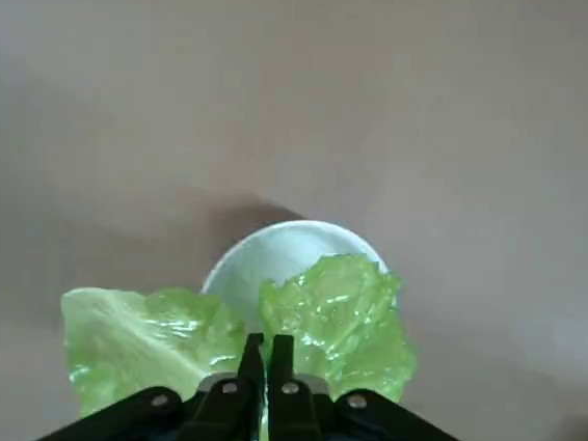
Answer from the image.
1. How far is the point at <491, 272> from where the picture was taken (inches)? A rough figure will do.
12 inches
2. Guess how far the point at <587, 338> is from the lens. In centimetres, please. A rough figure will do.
34 centimetres
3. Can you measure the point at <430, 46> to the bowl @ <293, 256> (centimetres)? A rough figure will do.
17 centimetres
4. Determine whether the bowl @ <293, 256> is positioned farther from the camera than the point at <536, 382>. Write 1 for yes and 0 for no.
0
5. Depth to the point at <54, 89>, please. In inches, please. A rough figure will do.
9 inches
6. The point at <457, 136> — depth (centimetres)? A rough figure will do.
28 centimetres
